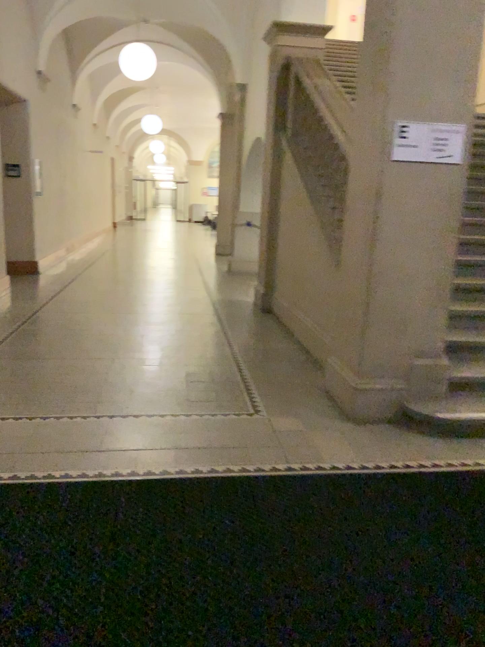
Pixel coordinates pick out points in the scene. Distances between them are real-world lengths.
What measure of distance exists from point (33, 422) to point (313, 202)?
304 cm

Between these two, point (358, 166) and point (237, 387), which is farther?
point (237, 387)

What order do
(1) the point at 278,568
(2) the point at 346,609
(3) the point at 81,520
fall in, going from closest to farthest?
(2) the point at 346,609 < (1) the point at 278,568 < (3) the point at 81,520

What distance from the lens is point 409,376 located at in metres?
3.44

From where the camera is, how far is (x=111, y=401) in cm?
352

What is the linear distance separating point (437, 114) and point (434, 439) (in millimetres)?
1908

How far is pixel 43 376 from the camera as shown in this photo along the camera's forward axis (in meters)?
3.94

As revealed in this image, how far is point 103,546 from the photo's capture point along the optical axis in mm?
2104

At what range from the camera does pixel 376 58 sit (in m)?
3.08

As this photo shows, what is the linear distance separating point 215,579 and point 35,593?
62 cm

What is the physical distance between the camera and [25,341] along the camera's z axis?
4.79m

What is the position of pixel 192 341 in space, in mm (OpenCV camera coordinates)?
(-458, 229, 4953)

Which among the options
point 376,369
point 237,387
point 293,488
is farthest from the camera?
point 237,387

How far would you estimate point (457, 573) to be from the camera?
6.72 ft

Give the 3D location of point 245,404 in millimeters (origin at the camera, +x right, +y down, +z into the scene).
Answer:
(24, 589, 3582)

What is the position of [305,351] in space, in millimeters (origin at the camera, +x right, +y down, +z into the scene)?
(587, 320, 4902)

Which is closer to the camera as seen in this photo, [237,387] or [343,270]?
[343,270]

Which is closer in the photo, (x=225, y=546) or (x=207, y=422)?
(x=225, y=546)

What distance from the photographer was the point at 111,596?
184 centimetres

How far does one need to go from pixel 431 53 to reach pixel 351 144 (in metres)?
0.67

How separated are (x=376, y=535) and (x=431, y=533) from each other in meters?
0.25

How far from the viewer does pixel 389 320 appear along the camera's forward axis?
334 centimetres

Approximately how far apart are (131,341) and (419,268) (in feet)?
8.75
